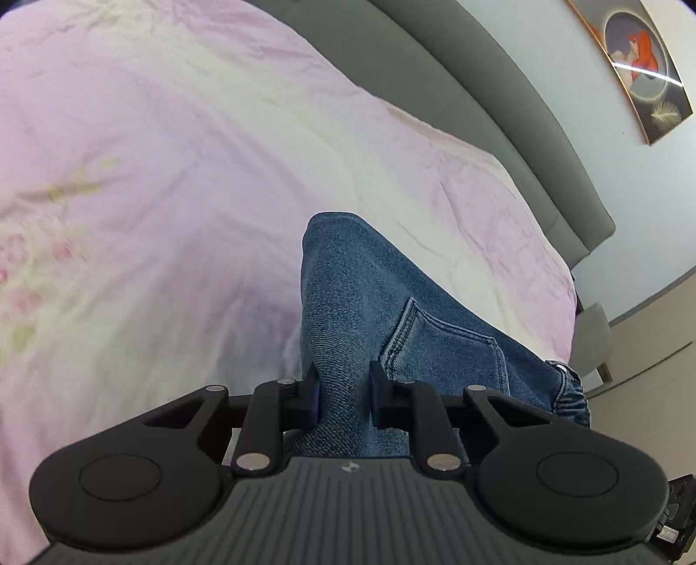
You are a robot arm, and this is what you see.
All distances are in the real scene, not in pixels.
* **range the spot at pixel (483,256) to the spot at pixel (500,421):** 77.5 centimeters.
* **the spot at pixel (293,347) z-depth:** 28.9 centimeters.
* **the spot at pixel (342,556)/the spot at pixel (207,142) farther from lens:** The spot at pixel (207,142).
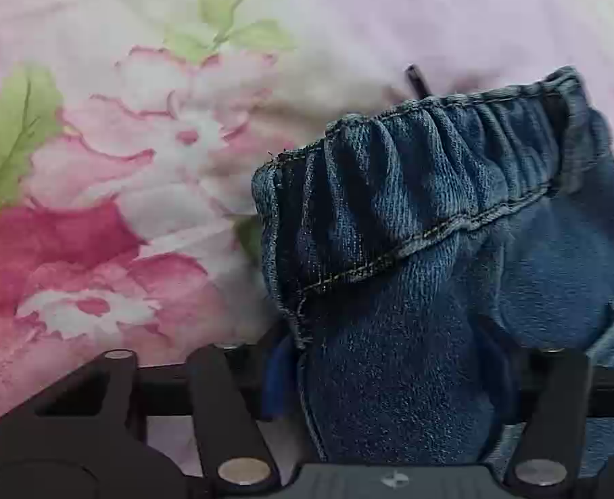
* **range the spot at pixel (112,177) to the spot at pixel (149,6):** 7.1 centimeters.
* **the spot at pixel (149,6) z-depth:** 16.9 centimeters.
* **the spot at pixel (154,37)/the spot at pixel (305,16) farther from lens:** The spot at pixel (305,16).
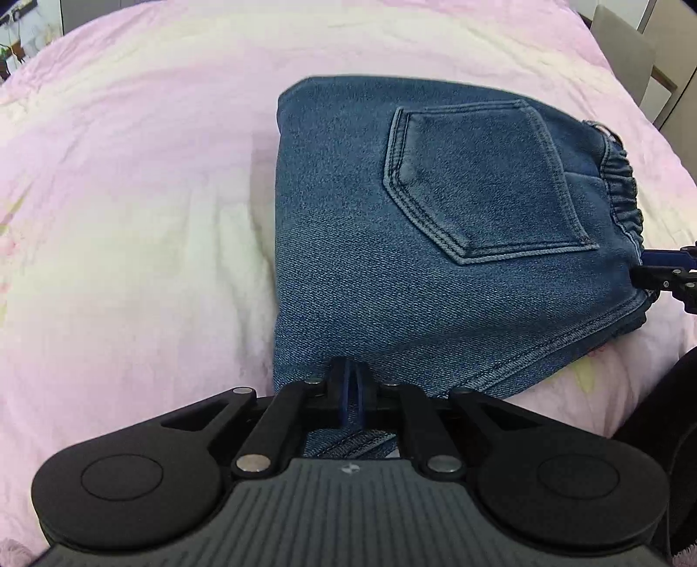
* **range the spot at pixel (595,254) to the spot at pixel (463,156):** 12.1 centimeters.
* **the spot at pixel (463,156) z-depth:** 18.8 centimeters.
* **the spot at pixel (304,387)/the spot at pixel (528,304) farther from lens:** The spot at pixel (528,304).
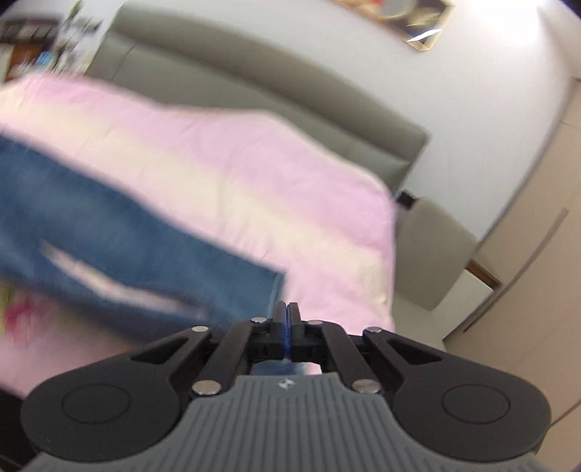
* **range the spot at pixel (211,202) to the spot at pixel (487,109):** 154.2 centimeters.
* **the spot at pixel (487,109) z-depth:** 109.1 centimeters.
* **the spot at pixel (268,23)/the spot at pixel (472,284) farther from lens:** The spot at pixel (472,284).
